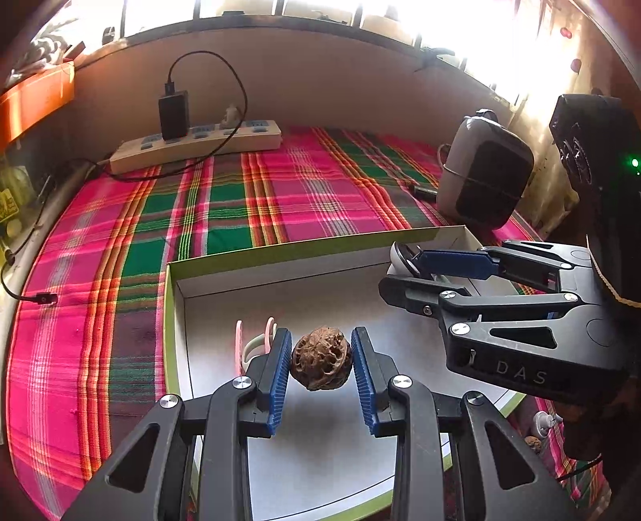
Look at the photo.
camera depth of the spot at pixel x=330, y=69	33.2cm
further back: the spot at pixel x=291, y=449 or the spot at pixel x=387, y=114	the spot at pixel x=387, y=114
3D distance between the spot at pixel x=291, y=449 and the spot at pixel x=466, y=106	71.4cm
Euclidean distance the spot at pixel x=210, y=213 to the spot at pixel x=387, y=114	42.8cm
range to the spot at pixel x=210, y=213	20.7cm
camera-to-spot at pixel x=466, y=106 distance	43.1cm
closer one (the spot at pixel x=492, y=302, the spot at pixel x=508, y=364)	the spot at pixel x=508, y=364
the spot at pixel x=508, y=364 ↔ the spot at pixel x=492, y=302 distance	3.2cm
